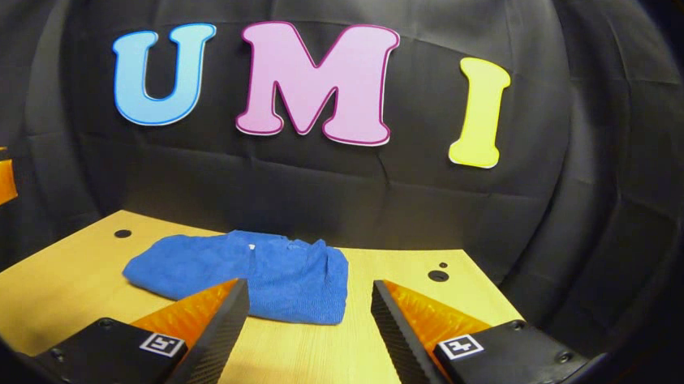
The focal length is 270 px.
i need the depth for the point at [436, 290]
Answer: Looking through the camera, the point at [436, 290] is about 51.8 centimeters away.
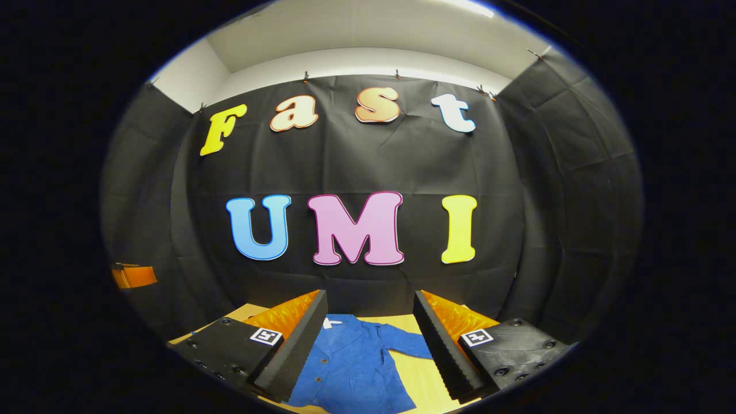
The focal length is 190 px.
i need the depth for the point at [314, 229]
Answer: Looking through the camera, the point at [314, 229] is about 66.5 centimeters away.
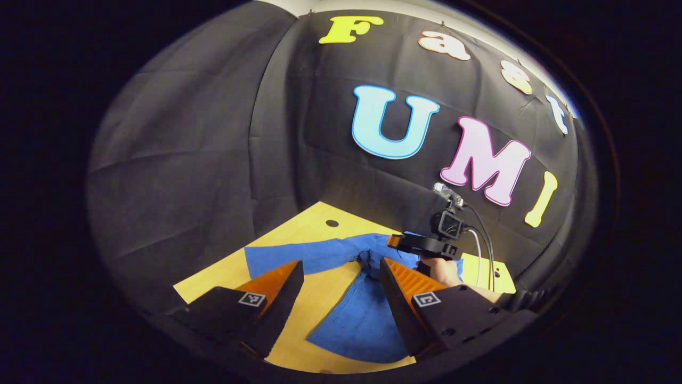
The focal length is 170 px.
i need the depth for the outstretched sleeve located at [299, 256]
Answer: Looking through the camera, the outstretched sleeve located at [299, 256] is about 45.7 centimeters away.
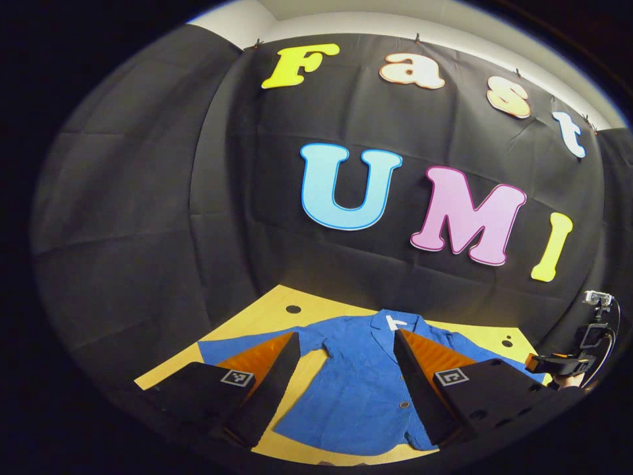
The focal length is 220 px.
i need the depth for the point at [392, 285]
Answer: Looking through the camera, the point at [392, 285] is about 70.2 centimeters away.
